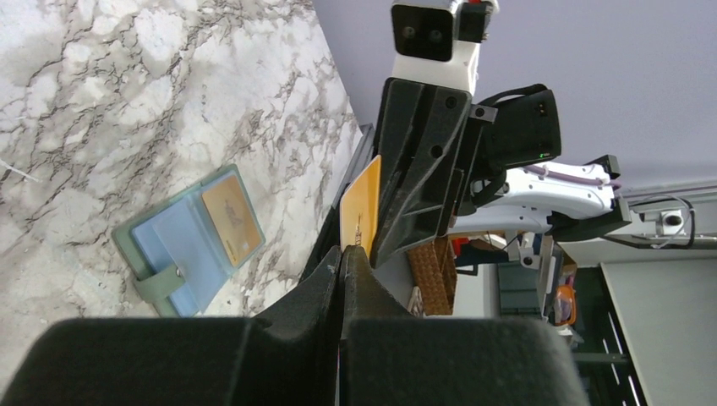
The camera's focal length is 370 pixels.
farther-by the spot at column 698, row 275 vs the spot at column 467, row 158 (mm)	2559
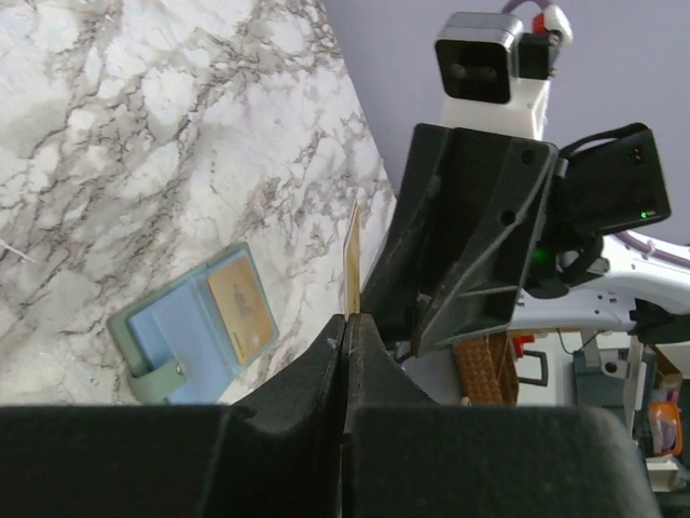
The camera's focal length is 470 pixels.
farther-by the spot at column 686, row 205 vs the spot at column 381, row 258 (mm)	478
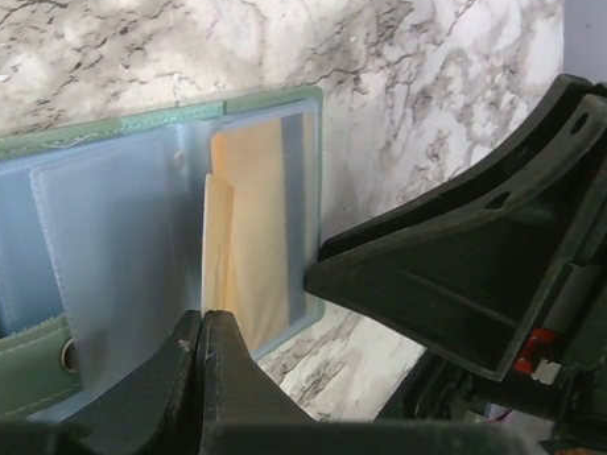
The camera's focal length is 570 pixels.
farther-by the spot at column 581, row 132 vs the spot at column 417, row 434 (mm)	156
